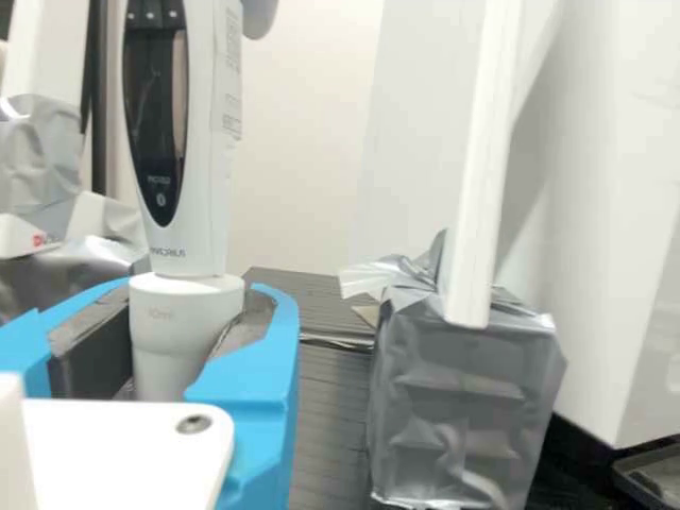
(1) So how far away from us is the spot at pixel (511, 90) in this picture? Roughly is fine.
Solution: roughly 24 cm
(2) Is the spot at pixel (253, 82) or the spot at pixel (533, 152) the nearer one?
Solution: the spot at pixel (533, 152)
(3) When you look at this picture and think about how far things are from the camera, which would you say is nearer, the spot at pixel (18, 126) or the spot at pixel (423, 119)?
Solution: the spot at pixel (18, 126)
